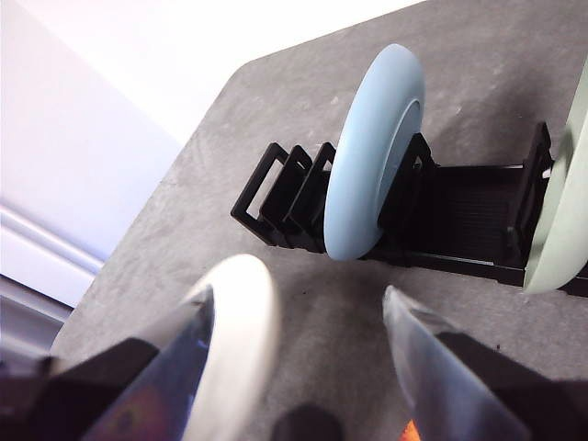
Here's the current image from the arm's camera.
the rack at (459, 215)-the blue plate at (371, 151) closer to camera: blue plate
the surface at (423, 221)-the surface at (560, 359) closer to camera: surface at (560, 359)
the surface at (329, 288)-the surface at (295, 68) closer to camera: surface at (329, 288)
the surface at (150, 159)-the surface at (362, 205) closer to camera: surface at (362, 205)
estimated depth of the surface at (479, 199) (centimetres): 40
